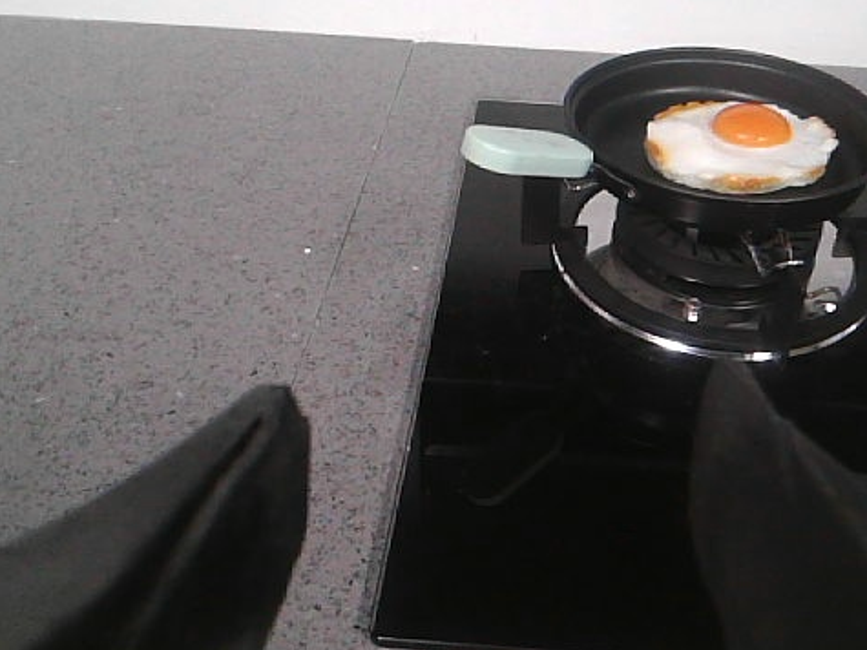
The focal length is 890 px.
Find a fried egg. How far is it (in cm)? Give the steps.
Pixel: (709, 145)
Opposite edges: (647, 146), (835, 146)
Apparent span = 835 - 647 = 188 px
Physical span ~ 9.8 cm
Distance = focal length * physical span / apparent span = 890 * 9.8 / 188 = 46.4 cm
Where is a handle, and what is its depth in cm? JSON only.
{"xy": [497, 148], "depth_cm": 36.2}
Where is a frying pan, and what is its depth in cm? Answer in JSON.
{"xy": [612, 103], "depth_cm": 50.0}
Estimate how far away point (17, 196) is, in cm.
53.5
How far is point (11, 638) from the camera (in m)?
0.063
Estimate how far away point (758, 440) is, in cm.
10.5
